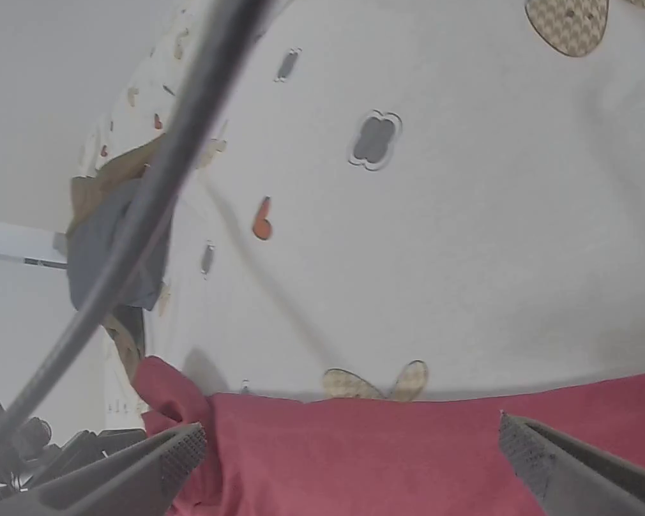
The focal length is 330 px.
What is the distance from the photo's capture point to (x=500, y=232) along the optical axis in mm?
150

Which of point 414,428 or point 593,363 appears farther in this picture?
point 414,428

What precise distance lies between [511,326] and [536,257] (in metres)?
0.035

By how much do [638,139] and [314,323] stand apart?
0.733 feet

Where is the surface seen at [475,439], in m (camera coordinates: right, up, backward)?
(0.069, -0.083, -0.130)

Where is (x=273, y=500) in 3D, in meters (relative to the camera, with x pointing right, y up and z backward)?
(-0.040, -0.180, -0.213)

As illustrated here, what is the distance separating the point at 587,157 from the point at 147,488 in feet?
0.657

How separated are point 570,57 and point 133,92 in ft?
3.401

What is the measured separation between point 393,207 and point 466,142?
60 mm

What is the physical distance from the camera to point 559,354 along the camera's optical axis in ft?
0.392

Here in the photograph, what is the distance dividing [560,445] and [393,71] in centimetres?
24.4

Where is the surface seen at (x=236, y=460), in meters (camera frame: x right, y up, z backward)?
(-0.076, -0.172, -0.252)

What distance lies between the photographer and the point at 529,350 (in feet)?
0.426

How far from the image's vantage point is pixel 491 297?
148mm

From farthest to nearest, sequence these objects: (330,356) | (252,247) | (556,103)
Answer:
(252,247) > (330,356) > (556,103)

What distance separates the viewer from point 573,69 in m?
0.126

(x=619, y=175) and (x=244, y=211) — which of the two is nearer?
(x=619, y=175)

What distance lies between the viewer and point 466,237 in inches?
6.43

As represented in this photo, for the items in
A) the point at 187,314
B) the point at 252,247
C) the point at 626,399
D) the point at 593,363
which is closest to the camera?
the point at 626,399

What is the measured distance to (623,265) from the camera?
0.104 meters

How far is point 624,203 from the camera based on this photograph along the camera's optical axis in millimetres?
106

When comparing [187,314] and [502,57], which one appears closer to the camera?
[502,57]

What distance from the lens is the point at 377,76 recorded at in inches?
9.18
